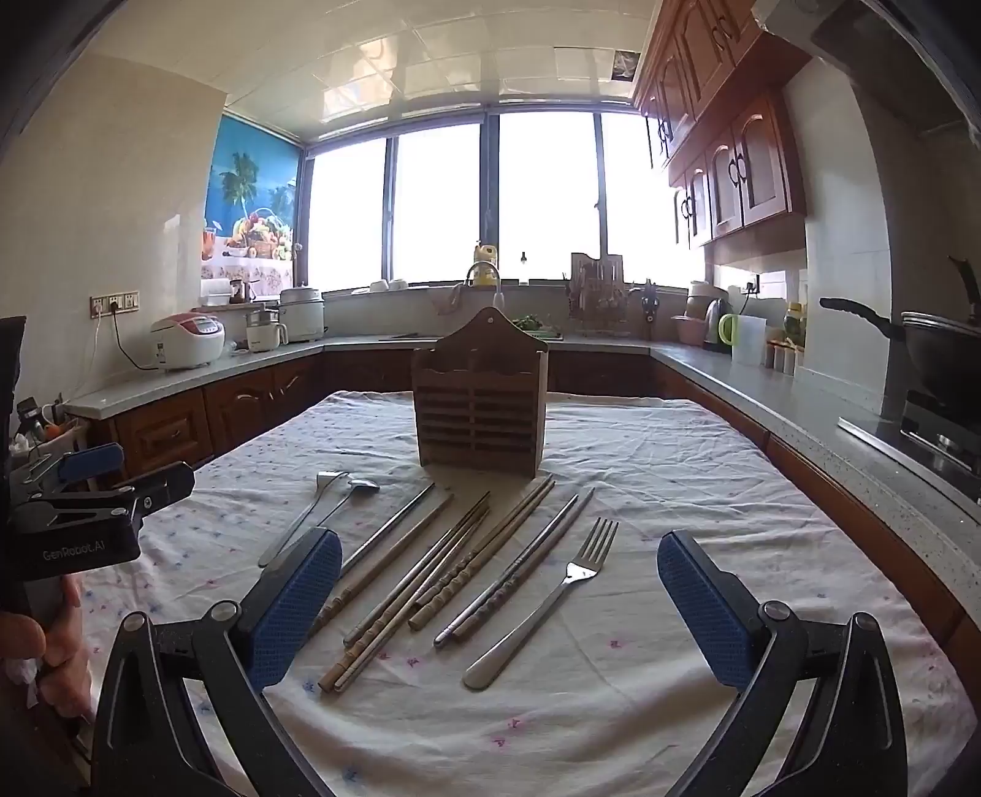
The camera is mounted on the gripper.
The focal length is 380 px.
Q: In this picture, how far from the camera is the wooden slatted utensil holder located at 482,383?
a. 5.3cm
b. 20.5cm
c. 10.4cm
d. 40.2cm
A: d
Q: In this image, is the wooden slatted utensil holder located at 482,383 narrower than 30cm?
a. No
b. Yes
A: b
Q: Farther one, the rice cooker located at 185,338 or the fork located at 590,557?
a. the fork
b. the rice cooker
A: b
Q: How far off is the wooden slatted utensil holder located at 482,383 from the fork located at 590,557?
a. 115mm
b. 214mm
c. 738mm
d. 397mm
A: b
